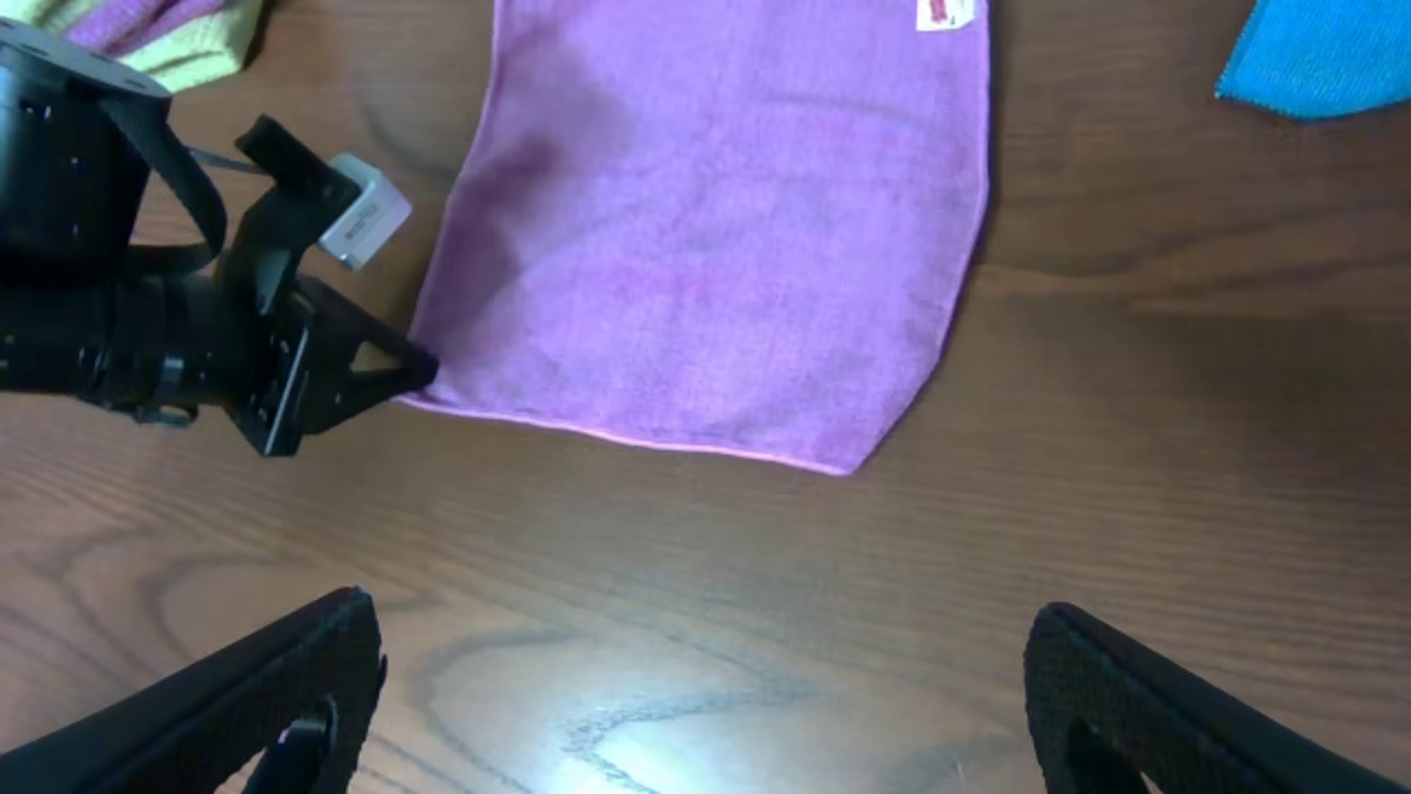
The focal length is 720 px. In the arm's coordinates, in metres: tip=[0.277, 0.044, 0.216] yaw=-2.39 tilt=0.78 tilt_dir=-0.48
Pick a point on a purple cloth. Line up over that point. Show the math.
Purple cloth: at (717, 208)
Going straight down, the gripper lands at: (872, 625)
Offset right in the image ~ -0.064 m
Offset up in the image ~ 0.205 m
Image right, in the arm's axes = (cos(yaw), sin(yaw)) = (cos(-2.39), sin(-2.39)) = (-0.731, -0.683)
Image up, in the arm's axes = (-sin(yaw), cos(yaw)) = (0.683, -0.731)
Move = offset right * image right + offset up * image up = -0.064 * (-0.731, -0.683) + 0.205 * (0.683, -0.731) = (0.187, -0.106) m
Goal = tip + move = (0.277, 0.044) + (0.187, -0.106) = (0.464, -0.062) m
Length of the move = sqrt(0.187**2 + (-0.106)**2) = 0.215 m
Lined up before the move (within 0.02 m)? 0.215 >= 0.02, so no
